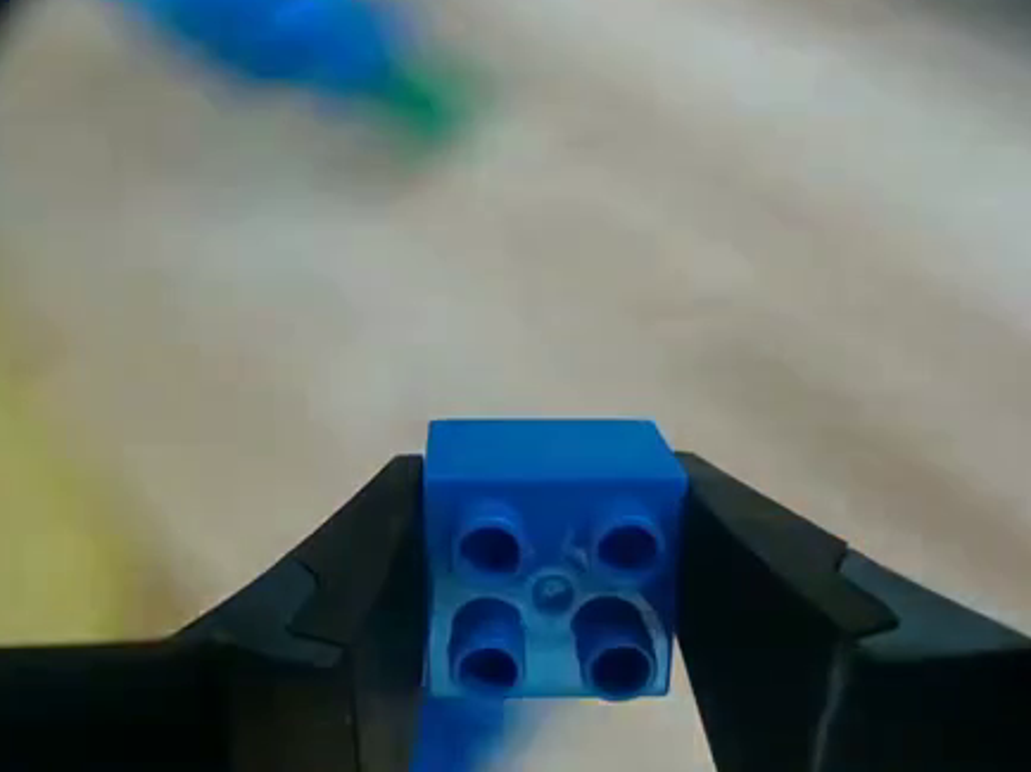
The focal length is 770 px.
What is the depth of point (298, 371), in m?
0.297
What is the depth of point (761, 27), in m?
0.255
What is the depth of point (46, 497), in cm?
33.2
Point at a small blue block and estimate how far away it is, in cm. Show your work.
Pixel: (554, 554)
Edge pixels: (555, 421), (555, 697)
Apparent size = 697 - 421 = 276 px
Physical size ~ 3.4 cm
Distance = focal length * physical size / apparent size = 770 * 3.4 / 276 = 9.5 cm
